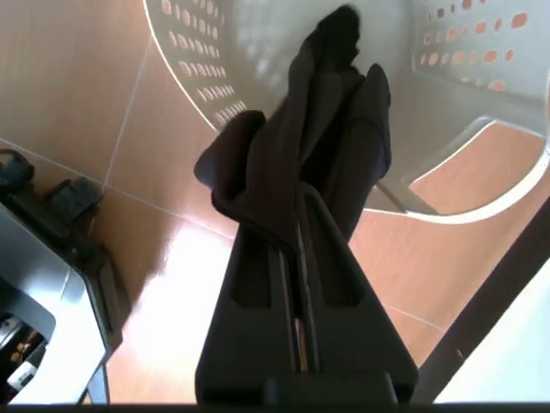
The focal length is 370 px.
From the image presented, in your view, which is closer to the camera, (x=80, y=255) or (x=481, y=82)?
(x=481, y=82)

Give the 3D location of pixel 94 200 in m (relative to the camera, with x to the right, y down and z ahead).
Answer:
(-0.356, -0.012, 0.714)

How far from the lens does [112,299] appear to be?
24.09 inches

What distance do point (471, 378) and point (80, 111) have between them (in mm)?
954

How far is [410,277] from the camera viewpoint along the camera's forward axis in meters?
0.811

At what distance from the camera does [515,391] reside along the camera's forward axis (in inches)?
26.43

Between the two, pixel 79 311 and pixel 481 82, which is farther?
pixel 79 311

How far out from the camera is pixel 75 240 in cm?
57.9

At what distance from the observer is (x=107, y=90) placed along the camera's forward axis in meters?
0.706

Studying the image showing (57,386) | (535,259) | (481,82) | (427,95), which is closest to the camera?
(481,82)

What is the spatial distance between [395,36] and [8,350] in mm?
909

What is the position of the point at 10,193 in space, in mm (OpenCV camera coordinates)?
(-397, -20, 532)

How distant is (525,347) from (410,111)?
48.9 cm

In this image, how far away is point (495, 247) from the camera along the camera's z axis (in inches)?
30.93

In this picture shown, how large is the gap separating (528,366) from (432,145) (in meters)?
0.486

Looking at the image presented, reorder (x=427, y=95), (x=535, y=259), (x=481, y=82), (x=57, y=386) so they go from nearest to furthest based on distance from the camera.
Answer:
(x=481, y=82), (x=427, y=95), (x=57, y=386), (x=535, y=259)

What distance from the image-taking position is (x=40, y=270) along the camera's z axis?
1.790 ft

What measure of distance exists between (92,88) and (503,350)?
0.943 m

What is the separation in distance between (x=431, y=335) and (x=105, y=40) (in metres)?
0.919

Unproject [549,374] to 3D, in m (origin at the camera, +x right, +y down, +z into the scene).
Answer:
(0.449, 0.275, 0.627)

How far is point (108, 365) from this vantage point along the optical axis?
880mm

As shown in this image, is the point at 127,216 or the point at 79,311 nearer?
the point at 79,311

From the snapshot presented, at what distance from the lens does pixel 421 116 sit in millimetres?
512
